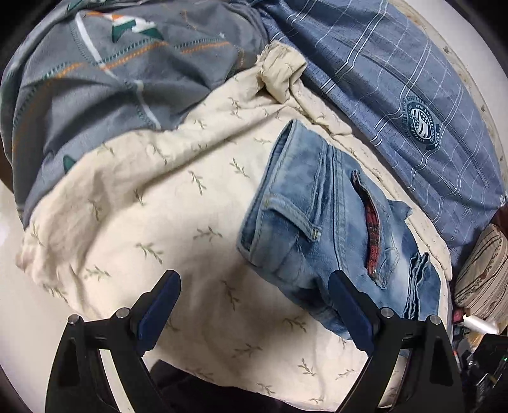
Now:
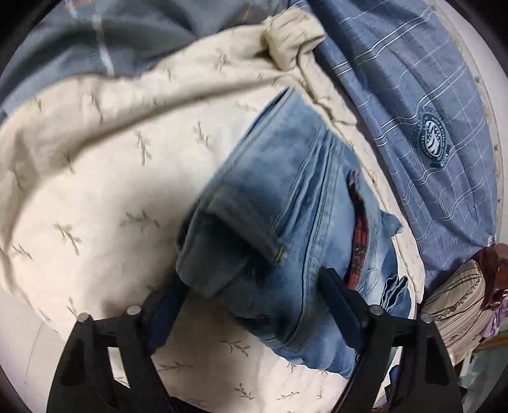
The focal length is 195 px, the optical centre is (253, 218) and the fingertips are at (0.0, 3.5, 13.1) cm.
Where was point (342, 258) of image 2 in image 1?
[362, 236]
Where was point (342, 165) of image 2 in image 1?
[345, 169]
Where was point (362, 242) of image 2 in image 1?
[374, 222]
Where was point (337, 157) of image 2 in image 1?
[340, 164]
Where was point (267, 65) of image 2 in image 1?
[268, 101]
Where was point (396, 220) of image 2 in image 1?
[404, 204]
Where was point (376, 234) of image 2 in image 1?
[387, 218]
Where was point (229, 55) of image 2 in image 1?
[238, 100]
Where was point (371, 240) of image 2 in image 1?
[382, 221]
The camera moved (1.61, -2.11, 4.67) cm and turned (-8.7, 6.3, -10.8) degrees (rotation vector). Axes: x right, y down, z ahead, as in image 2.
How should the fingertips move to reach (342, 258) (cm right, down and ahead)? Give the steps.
Same point in image 1: (362, 236)
Lens distortion: large, but it has little effect on this depth
With the camera's turn undone = (362, 236) rotated by (8.7, -6.3, 10.8) degrees = (332, 223)
Shift in y = 223 - 258 = -35 px
Pixels from centre = 223 - 218 = 5 px
Depth = (focal length * move down - pixels from centre * move ahead) / shift = (195 * (-2.11) - 5 * 4.67) / (-35) = (-411.45 - 23.35) / (-35) = -434.8 / (-35) = 12.4 cm
Right of the camera ≈ 6.3 cm
Down from the camera ≈ 2.8 cm
Offset = (right, down, depth) - fingertips = (6.3, 2.8, 12.4) - (0.0, 3.5, 13.1) = (6.3, -0.7, -0.7) cm
Between the fingers? no
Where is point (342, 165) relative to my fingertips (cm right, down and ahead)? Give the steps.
Same point in image 1: (345, 169)
Lens distortion: too large to triangulate
Estimated depth ≈ 14.6 cm
Right of the camera ≈ 7.4 cm
Down from the camera ≈ -4.4 cm
Offset = (right, down, depth) - fingertips = (7.4, -4.4, 14.6) - (0.0, 3.5, 13.1) = (7.4, -7.9, 1.5) cm
Between the fingers? no
